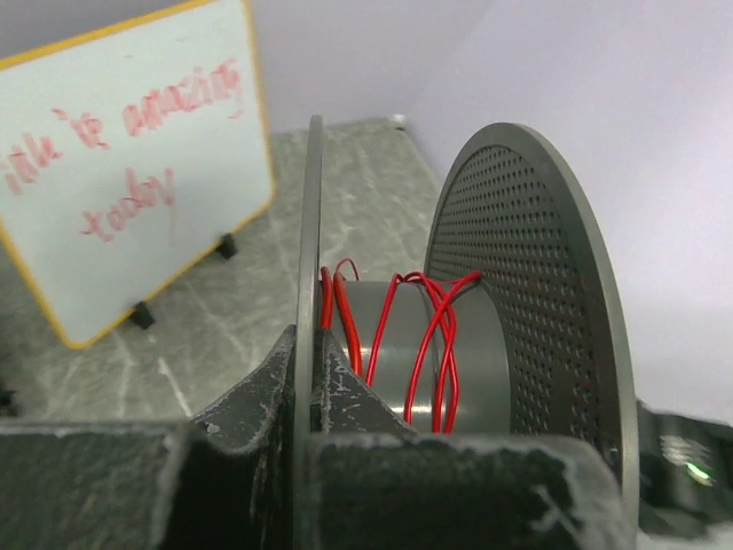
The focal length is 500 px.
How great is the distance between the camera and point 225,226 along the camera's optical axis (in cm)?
64.3

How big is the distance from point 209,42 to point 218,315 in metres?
0.319

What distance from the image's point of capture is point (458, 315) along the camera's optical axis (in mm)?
166

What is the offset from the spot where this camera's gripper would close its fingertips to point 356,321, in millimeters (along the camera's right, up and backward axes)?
(13, 3, -13)

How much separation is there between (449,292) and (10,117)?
0.392 meters

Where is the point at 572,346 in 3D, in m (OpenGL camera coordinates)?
(0.049, -0.017, -0.122)

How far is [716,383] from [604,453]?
838 mm

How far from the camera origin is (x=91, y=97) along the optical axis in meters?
0.426

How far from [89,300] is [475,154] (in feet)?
1.472

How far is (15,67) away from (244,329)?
0.371m

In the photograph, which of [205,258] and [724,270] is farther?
[724,270]

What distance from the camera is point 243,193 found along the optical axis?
2.153 feet

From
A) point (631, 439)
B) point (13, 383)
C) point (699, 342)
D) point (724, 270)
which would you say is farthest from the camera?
point (699, 342)

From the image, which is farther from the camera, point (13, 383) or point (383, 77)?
point (383, 77)

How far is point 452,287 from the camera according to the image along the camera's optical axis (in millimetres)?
176

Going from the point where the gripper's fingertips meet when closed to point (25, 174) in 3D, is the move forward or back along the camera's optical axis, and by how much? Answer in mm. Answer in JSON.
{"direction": "forward", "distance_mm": 247}

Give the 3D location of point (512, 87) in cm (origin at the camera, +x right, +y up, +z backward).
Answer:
(24.8, 32.0, -86.1)

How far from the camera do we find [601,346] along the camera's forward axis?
10.9 centimetres

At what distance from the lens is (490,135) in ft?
0.579

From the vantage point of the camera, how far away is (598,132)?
78.7 centimetres

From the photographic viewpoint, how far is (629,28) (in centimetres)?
71.8

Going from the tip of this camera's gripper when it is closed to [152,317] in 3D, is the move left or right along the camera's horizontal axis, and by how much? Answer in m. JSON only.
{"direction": "left", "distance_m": 0.231}

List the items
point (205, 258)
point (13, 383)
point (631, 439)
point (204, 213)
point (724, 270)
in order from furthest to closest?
point (724, 270) > point (205, 258) > point (204, 213) > point (13, 383) > point (631, 439)

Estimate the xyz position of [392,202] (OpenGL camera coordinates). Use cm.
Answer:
(4.4, 12.9, -88.4)

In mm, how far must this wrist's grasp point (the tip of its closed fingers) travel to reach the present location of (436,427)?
46

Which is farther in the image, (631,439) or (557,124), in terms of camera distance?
(557,124)

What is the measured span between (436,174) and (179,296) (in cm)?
61.2
